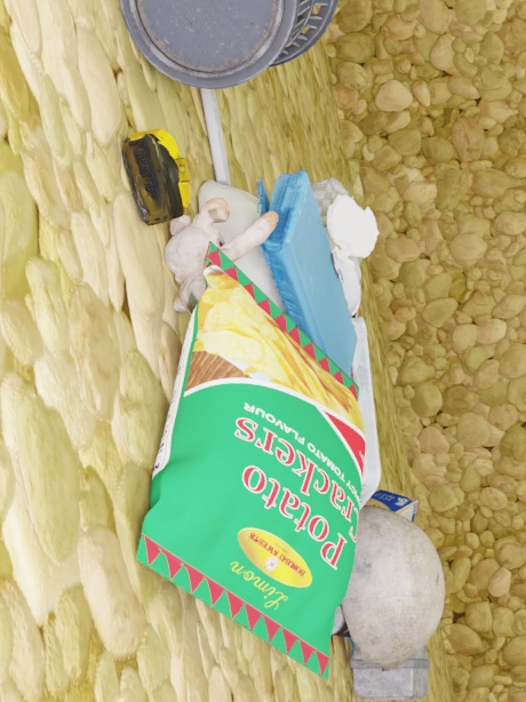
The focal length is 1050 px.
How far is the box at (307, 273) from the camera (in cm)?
97.7
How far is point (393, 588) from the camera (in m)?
1.095
